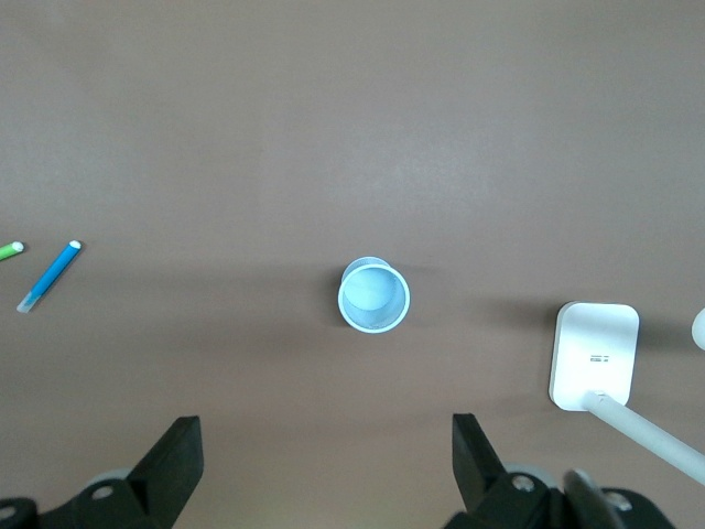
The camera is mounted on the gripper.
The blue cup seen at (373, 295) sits 24.8 in from the camera.
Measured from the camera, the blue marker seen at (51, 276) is 23.8 in away.
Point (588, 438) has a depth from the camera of 26.5 in.
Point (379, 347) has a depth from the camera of 25.4 in.
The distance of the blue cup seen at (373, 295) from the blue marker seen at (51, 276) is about 18.3 in.
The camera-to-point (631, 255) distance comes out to 25.1 in.
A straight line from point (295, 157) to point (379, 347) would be 12.1 in long.
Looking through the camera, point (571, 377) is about 25.3 in away.
